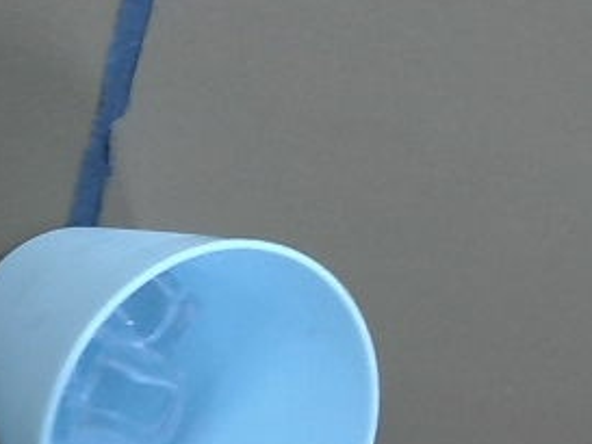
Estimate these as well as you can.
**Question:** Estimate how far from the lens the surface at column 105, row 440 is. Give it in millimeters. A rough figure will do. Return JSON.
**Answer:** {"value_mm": 257}

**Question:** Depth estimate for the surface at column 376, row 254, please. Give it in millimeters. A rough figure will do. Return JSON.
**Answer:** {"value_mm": 321}

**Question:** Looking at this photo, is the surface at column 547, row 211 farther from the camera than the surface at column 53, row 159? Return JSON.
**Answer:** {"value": true}

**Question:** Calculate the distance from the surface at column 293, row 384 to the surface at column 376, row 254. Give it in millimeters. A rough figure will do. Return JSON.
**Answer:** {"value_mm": 95}

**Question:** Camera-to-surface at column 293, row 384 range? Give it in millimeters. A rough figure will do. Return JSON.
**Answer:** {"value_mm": 234}

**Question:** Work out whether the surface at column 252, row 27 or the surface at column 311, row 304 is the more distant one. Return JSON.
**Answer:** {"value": "surface at column 252, row 27"}

